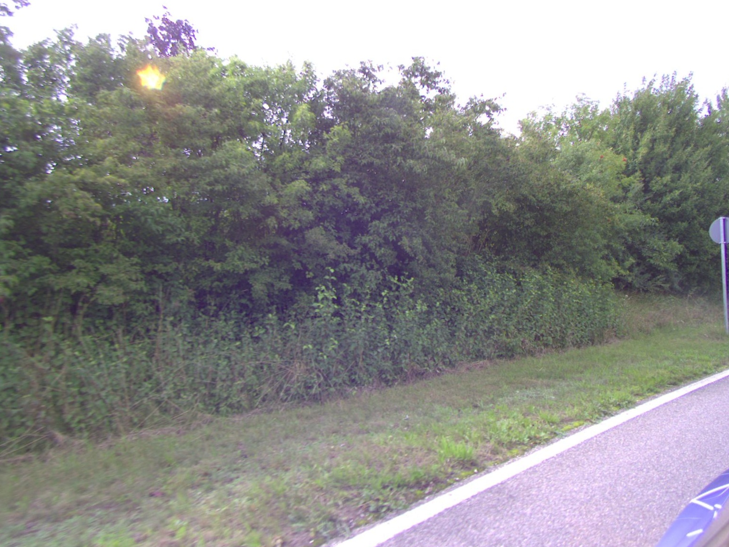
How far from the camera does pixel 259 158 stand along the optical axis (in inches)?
245

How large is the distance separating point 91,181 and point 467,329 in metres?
6.21

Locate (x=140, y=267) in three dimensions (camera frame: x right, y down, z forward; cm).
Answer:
(-301, -8, 613)

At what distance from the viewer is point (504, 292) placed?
31.9 feet

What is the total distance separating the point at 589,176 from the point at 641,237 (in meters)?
4.53

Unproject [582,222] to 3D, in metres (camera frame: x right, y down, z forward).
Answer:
(5.83, -1.33, 13.22)

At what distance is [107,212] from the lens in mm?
5247

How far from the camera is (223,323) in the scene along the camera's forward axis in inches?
251

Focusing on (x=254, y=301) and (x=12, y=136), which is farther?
(x=254, y=301)

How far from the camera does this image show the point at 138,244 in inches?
256

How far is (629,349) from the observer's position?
964 cm

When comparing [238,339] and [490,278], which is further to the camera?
[490,278]

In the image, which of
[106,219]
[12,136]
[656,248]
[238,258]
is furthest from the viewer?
[656,248]

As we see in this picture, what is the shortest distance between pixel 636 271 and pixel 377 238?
1246 centimetres

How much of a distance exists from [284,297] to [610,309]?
24.1 feet

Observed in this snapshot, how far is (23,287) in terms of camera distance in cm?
486

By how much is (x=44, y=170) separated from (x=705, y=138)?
2065 cm

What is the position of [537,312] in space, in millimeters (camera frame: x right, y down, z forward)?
(3436, 750, 9767)

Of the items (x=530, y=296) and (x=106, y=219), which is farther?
(x=530, y=296)

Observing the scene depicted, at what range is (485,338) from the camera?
872 centimetres

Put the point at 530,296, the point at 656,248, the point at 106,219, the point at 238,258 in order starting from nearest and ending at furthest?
the point at 106,219 < the point at 238,258 < the point at 530,296 < the point at 656,248

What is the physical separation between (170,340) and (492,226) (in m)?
8.98

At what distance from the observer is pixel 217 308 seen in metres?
7.12
